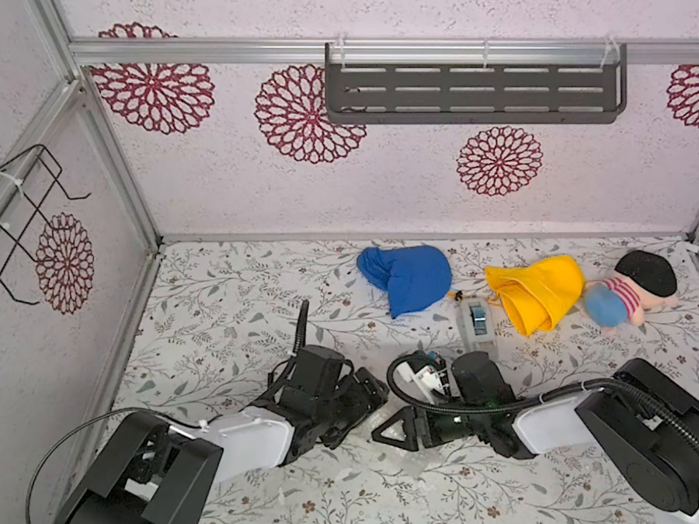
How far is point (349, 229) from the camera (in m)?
1.26
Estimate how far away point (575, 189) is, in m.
1.20
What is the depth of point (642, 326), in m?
1.08
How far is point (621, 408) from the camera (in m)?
0.56
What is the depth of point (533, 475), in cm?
91.2
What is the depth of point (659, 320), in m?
1.10
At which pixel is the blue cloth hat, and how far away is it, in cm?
(412, 278), 112.2 cm
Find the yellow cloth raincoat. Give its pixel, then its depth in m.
(536, 294), 1.045 m
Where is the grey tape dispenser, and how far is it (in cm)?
(478, 314), 105.0 cm
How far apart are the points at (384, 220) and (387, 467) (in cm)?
55.3
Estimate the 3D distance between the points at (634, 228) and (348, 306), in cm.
65.9
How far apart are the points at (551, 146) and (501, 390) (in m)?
0.55
